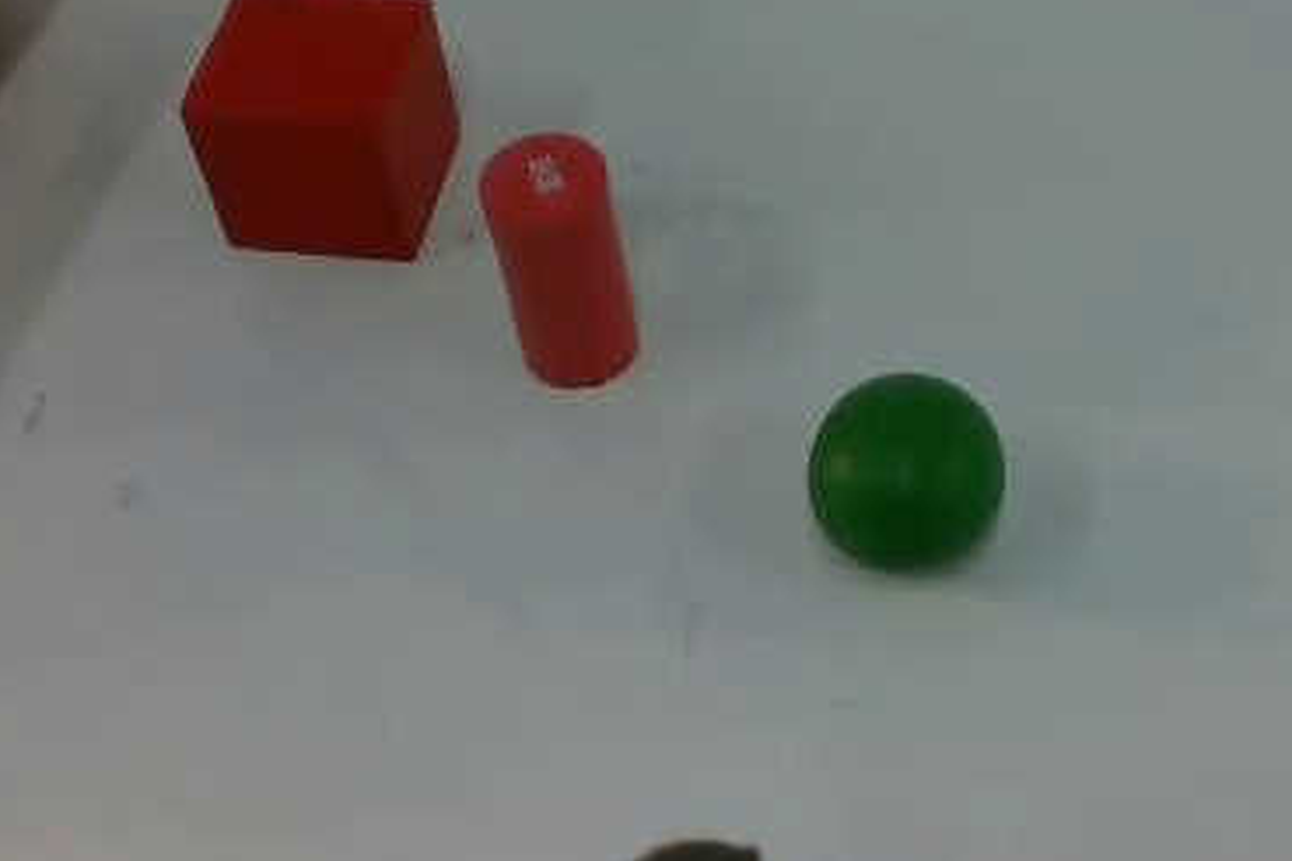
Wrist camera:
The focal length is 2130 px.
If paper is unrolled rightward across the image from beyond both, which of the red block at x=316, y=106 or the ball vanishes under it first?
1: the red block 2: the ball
1

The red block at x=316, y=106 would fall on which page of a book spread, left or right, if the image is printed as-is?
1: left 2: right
1

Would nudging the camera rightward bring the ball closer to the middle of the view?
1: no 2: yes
2

